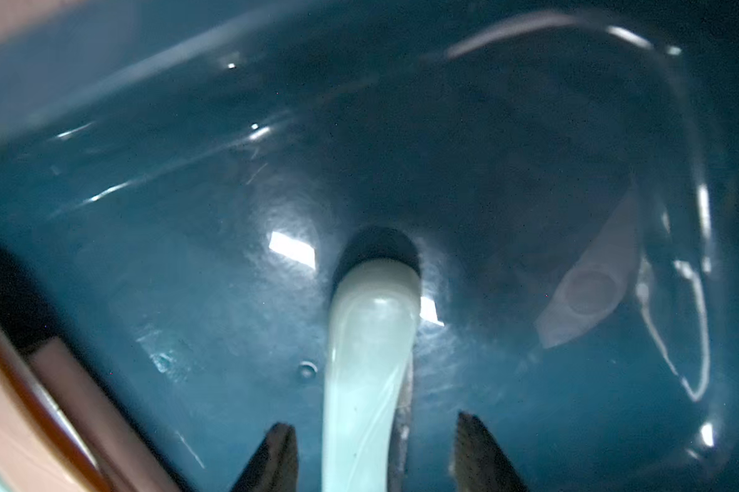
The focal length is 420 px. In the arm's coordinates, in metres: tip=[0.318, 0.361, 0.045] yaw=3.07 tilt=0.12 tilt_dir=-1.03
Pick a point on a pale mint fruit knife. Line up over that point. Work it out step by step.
Pale mint fruit knife: at (366, 401)
Where the gripper would land: (384, 404)
Error right in the image ≈ -0.005 m
Error up in the image ≈ 0.001 m
Image right, in the arm's axes = (cos(yaw), sin(yaw)) = (cos(3.07), sin(3.07)) = (-0.997, 0.072)
Image up, in the arm's axes = (-sin(yaw), cos(yaw)) = (-0.072, -0.997)
Move = error right * image right + error up * image up = -0.005 * (-0.997, 0.072) + 0.001 * (-0.072, -0.997) = (0.005, -0.001) m
New position = tip + move = (0.318, 0.361) + (0.005, -0.001) = (0.323, 0.360) m
Distance to move = sqrt(0.005^2 + (-0.001)^2) = 0.005 m
Already lined up (within 0.02 m)? 0.005 < 0.02, so yes
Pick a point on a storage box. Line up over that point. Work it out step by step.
Storage box: at (243, 57)
Where the gripper would land: (384, 404)
Error right in the image ≈ -0.033 m
Error up in the image ≈ 0.078 m
Image right, in the arm's axes = (cos(yaw), sin(yaw)) = (cos(3.07), sin(3.07)) = (-0.997, 0.072)
Image up, in the arm's axes = (-sin(yaw), cos(yaw)) = (-0.072, -0.997)
Move = error right * image right + error up * image up = -0.033 * (-0.997, 0.072) + 0.078 * (-0.072, -0.997) = (0.027, -0.080) m
New position = tip + move = (0.318, 0.361) + (0.027, -0.080) = (0.345, 0.281) m
Distance to move = sqrt(0.027^2 + (-0.080)^2) = 0.084 m
Already lined up (within 0.02 m)? 0.084 >= 0.02, so no
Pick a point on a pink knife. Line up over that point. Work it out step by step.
Pink knife: at (2, 415)
Where the gripper would land: (384, 404)
Error right in the image ≈ -0.096 m
Error up in the image ≈ -0.003 m
Image right, in the arm's axes = (cos(yaw), sin(yaw)) = (cos(3.07), sin(3.07)) = (-0.997, 0.072)
Image up, in the arm's axes = (-sin(yaw), cos(yaw)) = (-0.072, -0.997)
Move = error right * image right + error up * image up = -0.096 * (-0.997, 0.072) + (-0.003) * (-0.072, -0.997) = (0.096, -0.004) m
New position = tip + move = (0.318, 0.361) + (0.096, -0.004) = (0.414, 0.357) m
Distance to move = sqrt(0.096^2 + (-0.004)^2) = 0.096 m
Already lined up (within 0.02 m)? 0.096 >= 0.02, so no
